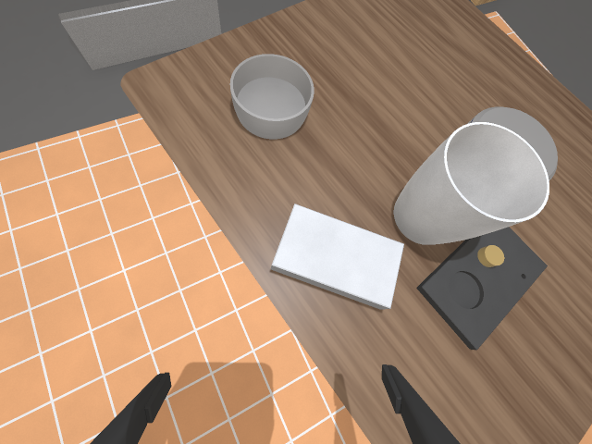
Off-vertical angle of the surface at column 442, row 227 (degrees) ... 4
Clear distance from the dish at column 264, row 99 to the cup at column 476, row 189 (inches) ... 4.1
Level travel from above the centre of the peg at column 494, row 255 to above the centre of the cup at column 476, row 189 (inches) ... 2.4
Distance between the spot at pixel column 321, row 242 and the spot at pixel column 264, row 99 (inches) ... 5.9
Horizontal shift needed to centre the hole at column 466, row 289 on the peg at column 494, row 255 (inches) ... 1.5
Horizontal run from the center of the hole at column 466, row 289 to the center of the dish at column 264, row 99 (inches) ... 9.2
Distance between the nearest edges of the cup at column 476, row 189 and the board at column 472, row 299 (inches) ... 0.5
